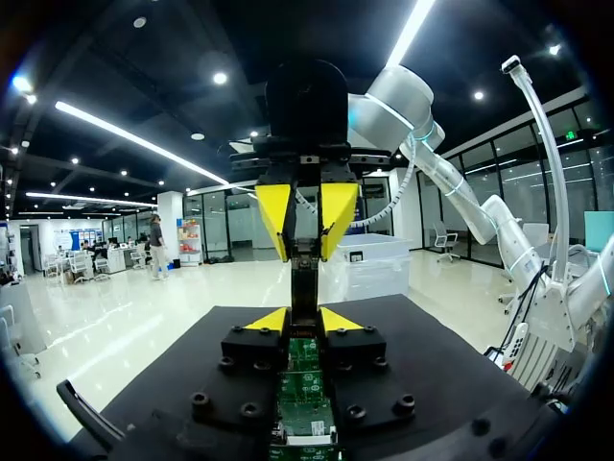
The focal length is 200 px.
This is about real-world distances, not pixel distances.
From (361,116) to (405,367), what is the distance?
44.1 centimetres

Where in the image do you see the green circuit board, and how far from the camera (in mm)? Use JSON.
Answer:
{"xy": [306, 388], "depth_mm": 141}

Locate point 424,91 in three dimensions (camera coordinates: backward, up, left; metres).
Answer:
(-0.218, 0.222, -0.180)

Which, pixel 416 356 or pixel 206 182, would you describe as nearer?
pixel 416 356

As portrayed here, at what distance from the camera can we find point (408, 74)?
208mm

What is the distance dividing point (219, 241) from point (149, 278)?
2.404 meters

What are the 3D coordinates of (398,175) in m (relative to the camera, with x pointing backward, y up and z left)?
(-5.190, 1.670, -2.549)

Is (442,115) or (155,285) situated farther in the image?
(155,285)

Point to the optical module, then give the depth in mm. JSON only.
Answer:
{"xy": [306, 287], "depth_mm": 112}

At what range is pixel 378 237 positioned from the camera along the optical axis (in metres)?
2.959

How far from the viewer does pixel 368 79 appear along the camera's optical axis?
189.0 cm

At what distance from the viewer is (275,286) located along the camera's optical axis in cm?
337.8

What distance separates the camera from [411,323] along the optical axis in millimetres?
452

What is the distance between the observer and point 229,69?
61.95 inches

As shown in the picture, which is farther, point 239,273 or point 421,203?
point 421,203

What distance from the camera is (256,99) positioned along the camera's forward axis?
2259 millimetres

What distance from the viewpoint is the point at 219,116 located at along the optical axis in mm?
2497

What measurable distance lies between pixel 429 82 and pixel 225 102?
9.039 feet

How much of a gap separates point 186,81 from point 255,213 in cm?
438.3
